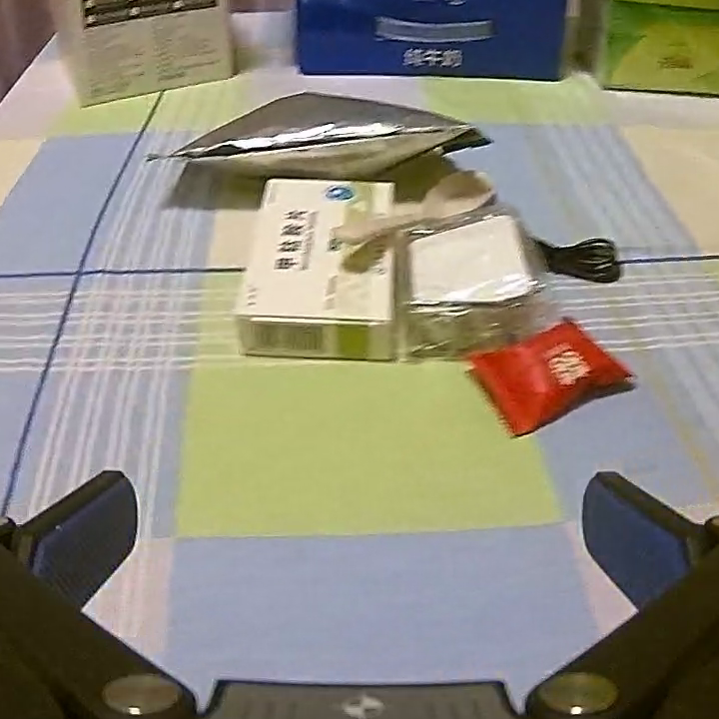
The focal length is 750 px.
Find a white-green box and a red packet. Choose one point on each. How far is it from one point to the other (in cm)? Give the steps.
White-green box: at (315, 296), depth: about 34.5 cm
Red packet: at (542, 376), depth: about 31.5 cm
Gap across the image: about 10.6 cm
Depth gap = 34.5 - 31.5 = 3.0 cm
Distance = sqrt(gap across the image^2 + depth gap^2) = sqrt(10.6^2 + 3.0^2) = 11.0 cm
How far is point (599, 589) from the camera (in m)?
0.246
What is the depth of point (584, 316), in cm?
37.5
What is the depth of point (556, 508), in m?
0.277
